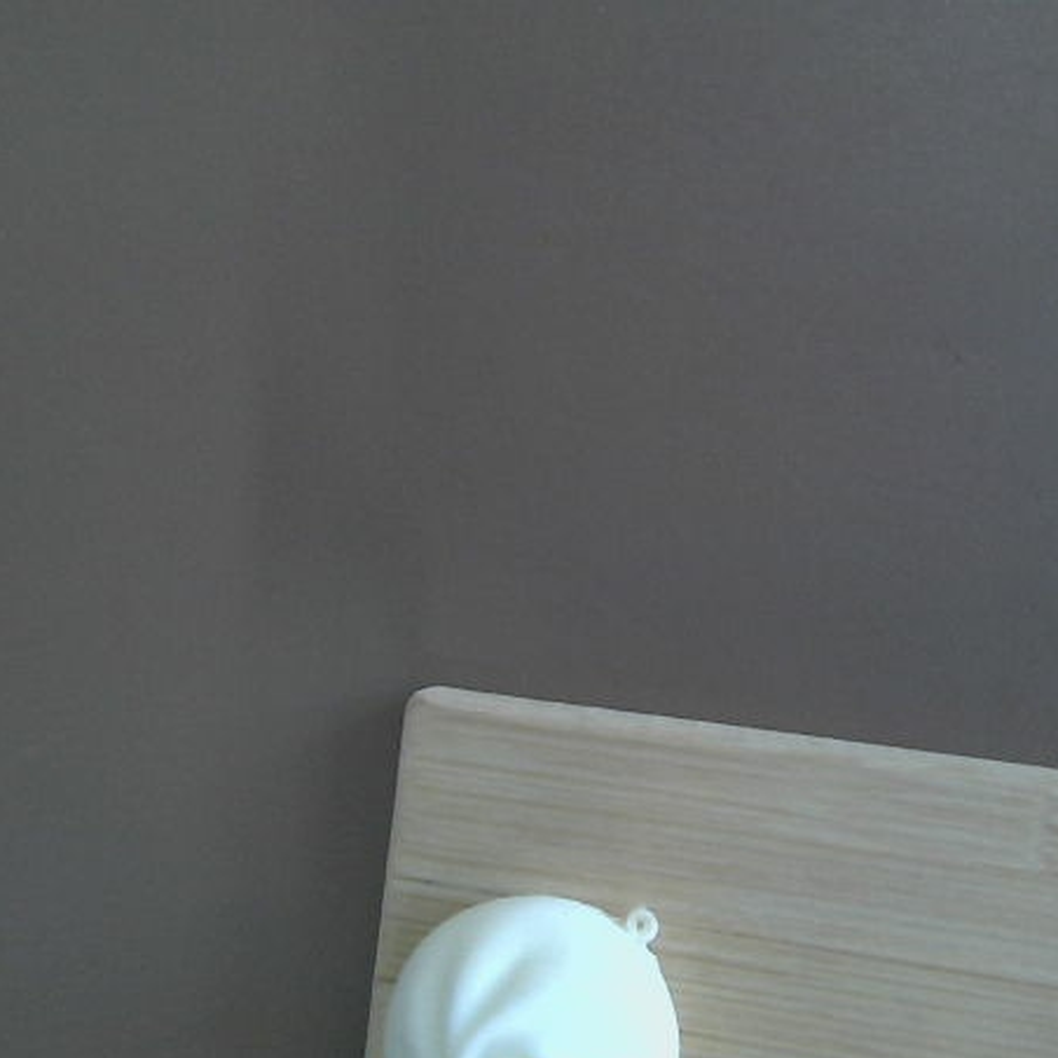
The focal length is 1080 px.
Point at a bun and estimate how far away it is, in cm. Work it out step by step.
Pixel: (539, 1019)
Opposite edges: (387, 1008), (675, 1008)
Size in the image = 675 - 387 = 288 px
Actual size ≈ 5.8 cm
Depth = focal length × actual size / size in the image = 1080 × 5.8 / 288 = 21.8 cm
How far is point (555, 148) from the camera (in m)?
0.257
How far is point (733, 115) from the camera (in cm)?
25.1
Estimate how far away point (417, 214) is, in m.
0.261
